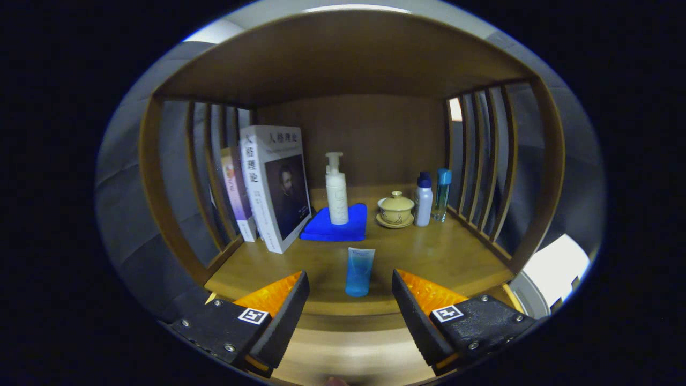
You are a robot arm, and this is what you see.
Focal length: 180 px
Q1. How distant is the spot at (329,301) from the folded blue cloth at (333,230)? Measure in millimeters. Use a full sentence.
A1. The spot at (329,301) lies at a distance from the folded blue cloth at (333,230) of about 176 millimeters.

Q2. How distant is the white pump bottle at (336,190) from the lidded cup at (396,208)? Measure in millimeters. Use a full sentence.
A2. The white pump bottle at (336,190) lies at a distance from the lidded cup at (396,208) of about 129 millimeters.

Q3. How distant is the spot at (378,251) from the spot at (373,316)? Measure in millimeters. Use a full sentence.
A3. The spot at (378,251) lies at a distance from the spot at (373,316) of about 146 millimeters.

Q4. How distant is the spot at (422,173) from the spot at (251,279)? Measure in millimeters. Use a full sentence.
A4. The spot at (422,173) lies at a distance from the spot at (251,279) of about 402 millimeters.

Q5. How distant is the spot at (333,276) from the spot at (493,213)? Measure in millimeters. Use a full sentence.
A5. The spot at (333,276) lies at a distance from the spot at (493,213) of about 322 millimeters.

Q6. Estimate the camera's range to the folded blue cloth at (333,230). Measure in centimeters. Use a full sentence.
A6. From the viewpoint of this photo, the folded blue cloth at (333,230) is 35.3 centimeters away.

